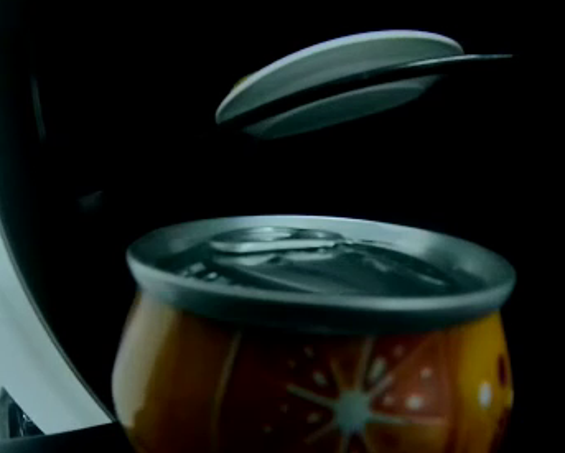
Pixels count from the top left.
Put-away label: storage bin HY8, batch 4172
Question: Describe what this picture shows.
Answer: A drink can with an orange, fruit-like design stands in front of a dark background, with a pale round disc-like object and a thin dark strip above it.

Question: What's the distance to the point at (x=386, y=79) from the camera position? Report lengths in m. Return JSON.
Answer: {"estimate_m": 0.117}

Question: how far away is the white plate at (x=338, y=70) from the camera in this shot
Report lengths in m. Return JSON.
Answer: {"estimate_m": 0.123}

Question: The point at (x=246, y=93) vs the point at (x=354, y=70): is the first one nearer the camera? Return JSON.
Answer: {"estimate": false}

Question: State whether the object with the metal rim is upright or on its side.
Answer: Upright

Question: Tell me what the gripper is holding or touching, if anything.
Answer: No gripper fingers can be clearly seen, so I can't tell whether it is holding anything.

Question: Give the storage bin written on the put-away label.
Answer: The storage bin is HY8.

